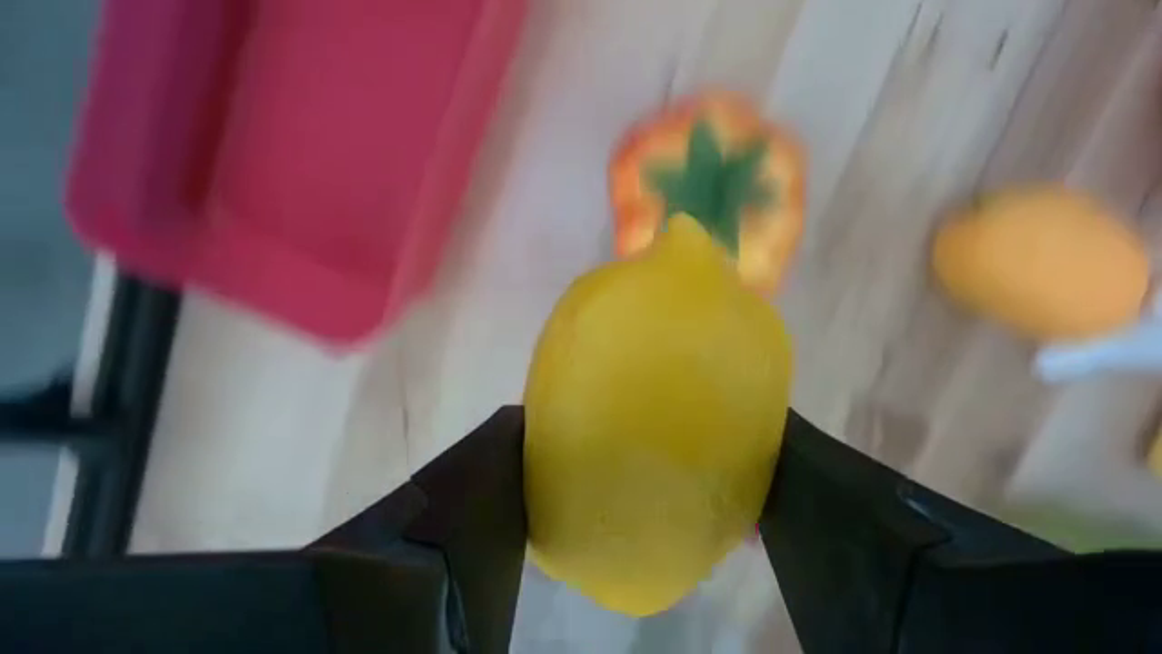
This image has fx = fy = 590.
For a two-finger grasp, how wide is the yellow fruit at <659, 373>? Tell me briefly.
Probably around 3.9 centimeters.
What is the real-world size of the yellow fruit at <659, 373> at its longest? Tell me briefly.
6.4 centimeters, roughly.
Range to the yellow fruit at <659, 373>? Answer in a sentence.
Its depth is about 8.6 centimeters.
